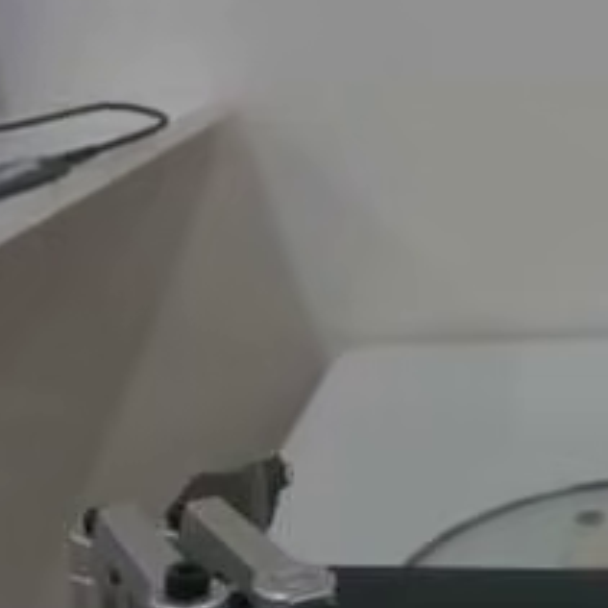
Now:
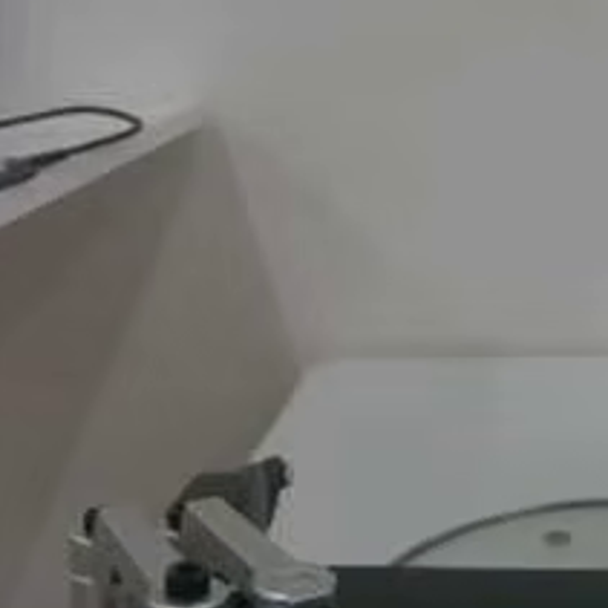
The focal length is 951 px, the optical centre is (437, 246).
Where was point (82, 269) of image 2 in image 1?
[107, 264]
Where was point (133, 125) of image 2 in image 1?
[159, 120]
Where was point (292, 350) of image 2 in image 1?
[318, 339]
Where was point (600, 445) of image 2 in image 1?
out of view
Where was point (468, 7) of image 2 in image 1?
out of view
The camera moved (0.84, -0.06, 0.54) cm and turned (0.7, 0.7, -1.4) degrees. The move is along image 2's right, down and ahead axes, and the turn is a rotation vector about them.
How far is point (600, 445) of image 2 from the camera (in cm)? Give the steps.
Same point in image 1: out of view, so can't triangulate
Estimated depth ≈ 57.8 cm
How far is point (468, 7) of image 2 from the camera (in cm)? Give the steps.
Same point in image 1: out of view, so can't triangulate
Estimated depth ≈ 66.0 cm
